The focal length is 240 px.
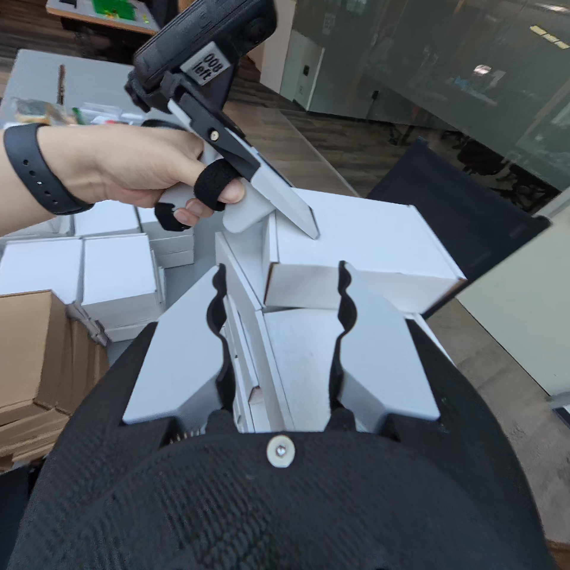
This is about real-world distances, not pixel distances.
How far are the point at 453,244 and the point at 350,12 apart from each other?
3.17 m

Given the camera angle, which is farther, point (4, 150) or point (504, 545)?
point (4, 150)

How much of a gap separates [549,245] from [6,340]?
92.37 inches

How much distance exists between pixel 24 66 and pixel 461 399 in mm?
1905

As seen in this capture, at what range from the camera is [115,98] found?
3.626ft

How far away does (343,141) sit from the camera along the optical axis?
12.374 feet

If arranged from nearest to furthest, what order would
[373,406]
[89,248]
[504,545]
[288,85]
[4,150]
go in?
[504,545] → [373,406] → [4,150] → [89,248] → [288,85]

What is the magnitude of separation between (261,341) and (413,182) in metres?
0.80

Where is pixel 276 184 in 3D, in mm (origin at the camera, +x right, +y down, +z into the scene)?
(-6, -73, 173)

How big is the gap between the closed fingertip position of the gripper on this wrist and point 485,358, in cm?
217.8

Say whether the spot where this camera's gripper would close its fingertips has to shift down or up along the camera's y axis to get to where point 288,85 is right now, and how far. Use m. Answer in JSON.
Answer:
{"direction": "up", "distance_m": 3.507}

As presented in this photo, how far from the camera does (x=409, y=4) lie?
6.314 ft

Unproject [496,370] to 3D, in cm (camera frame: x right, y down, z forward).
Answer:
(146.8, 59.1, 166.2)

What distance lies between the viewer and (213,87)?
1.27 metres

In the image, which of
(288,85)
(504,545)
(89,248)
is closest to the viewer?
(504,545)

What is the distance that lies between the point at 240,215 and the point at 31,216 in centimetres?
16.2

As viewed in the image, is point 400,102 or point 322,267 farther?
point 400,102

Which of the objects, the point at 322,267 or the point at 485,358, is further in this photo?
the point at 485,358

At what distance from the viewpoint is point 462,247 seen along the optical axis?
0.66 m

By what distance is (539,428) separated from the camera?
145.7 cm

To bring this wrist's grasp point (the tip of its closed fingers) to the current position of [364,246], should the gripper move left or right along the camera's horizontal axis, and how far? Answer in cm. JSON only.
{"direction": "right", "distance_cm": 6.5}

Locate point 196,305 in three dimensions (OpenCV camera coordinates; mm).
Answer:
(-37, 8, 98)

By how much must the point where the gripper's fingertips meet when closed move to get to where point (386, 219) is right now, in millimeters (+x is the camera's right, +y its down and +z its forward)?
(94, -47, 67)

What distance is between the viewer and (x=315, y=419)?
152 mm

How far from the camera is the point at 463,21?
1.64 meters

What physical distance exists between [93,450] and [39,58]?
78.09 inches

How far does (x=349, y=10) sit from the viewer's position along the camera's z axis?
242.1 cm
